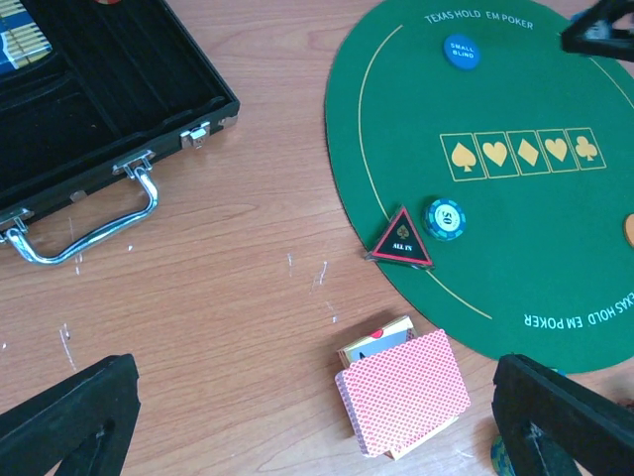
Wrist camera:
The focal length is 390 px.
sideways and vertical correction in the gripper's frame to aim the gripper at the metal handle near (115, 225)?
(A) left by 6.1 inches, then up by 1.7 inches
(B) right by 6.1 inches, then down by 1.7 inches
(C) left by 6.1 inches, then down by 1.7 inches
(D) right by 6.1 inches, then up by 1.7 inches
(C)
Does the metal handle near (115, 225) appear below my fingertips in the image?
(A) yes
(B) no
(B)
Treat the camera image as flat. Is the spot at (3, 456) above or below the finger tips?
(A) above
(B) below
(B)
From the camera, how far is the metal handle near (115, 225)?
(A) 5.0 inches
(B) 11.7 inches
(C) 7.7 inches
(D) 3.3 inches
(B)
